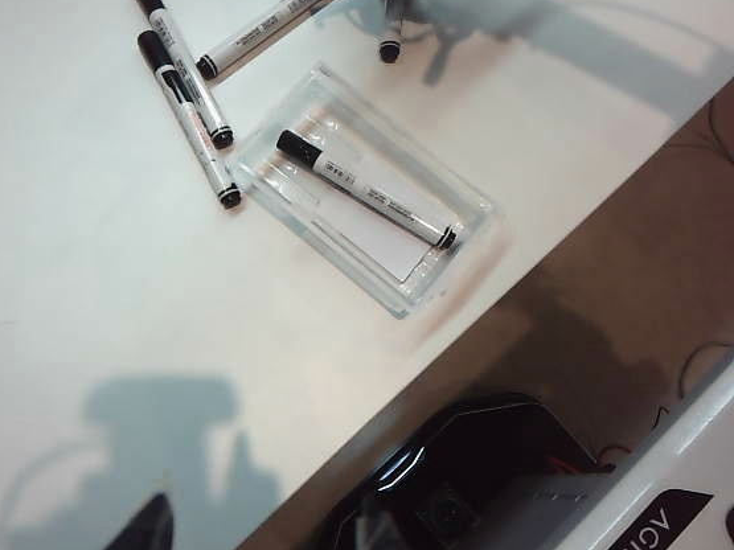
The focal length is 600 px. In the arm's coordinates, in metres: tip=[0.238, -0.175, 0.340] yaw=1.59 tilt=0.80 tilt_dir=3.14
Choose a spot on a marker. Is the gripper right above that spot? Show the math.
Marker: at (150, 45)
Going straight down, the gripper lands at: (293, 472)
Error right in the image ≈ -0.113 m
Error up in the image ≈ 0.295 m
Image right, in the arm's axes = (cos(yaw), sin(yaw)) = (cos(1.59), sin(1.59)) = (-0.019, 1.000)
Image up, in the arm's axes = (-sin(yaw), cos(yaw)) = (-1.000, -0.019)
Move = error right × image right + error up × image up = -0.113 × (-0.019, 1.000) + 0.295 × (-1.000, -0.019) = (-0.293, -0.119) m
New position = tip + move = (0.238, -0.175) + (-0.293, -0.119) = (-0.055, -0.294) m
Length of the move = √((-0.293)² + (-0.119)²) = 0.316 m
Lined up (within 0.02 m)? 0.316 ≥ 0.02, so no
